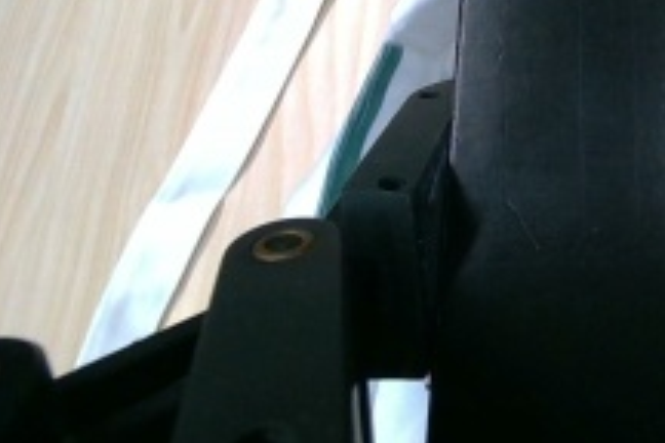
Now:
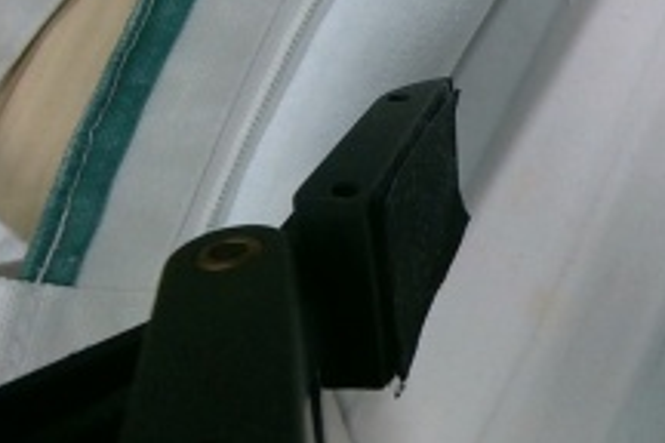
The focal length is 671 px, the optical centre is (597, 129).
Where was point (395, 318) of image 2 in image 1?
on the gripper
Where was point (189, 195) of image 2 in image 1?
out of view
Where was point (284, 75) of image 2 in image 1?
hidden
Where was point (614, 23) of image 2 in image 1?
hidden
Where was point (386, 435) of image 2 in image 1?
out of view
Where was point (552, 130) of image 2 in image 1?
hidden
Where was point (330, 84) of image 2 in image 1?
hidden
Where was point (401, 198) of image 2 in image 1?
on the gripper
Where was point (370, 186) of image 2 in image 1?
on the gripper
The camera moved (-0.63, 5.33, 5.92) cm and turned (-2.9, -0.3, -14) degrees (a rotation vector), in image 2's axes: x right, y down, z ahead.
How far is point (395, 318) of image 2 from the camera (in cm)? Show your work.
In image 1: it moves with the camera, so can't triangulate
Estimated depth ≈ 7.9 cm
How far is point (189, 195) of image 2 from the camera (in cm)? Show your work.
In image 1: out of view, so can't triangulate
Estimated depth ≈ 15.0 cm
